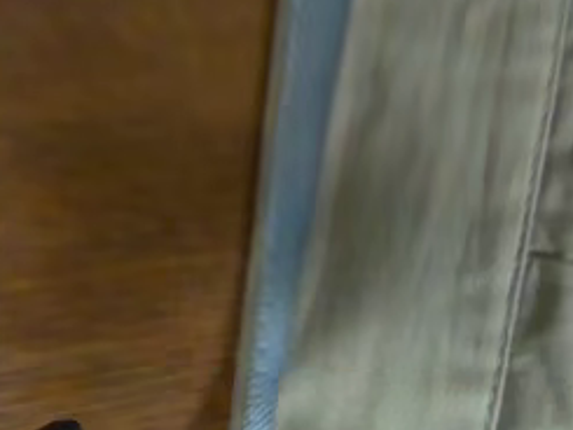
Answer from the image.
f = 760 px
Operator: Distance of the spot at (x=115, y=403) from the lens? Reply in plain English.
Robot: 13.2 cm or so.
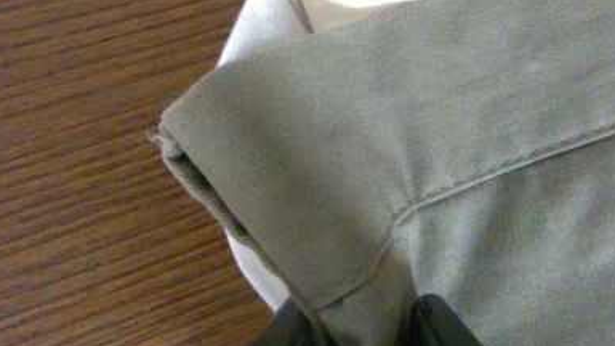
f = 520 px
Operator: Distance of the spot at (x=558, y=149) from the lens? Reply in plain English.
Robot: 9.6 cm or so.
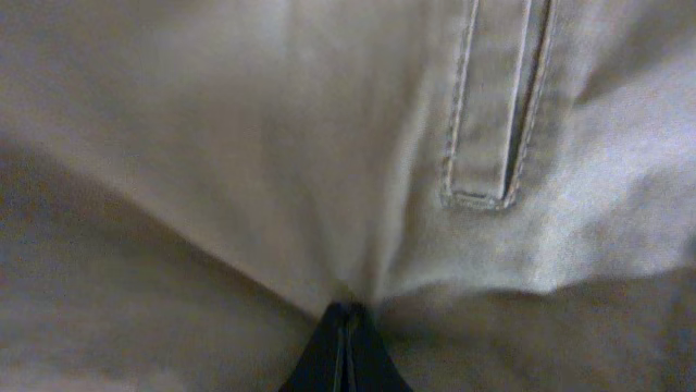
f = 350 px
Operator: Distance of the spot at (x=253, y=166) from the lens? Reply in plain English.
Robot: 10.8 cm or so.
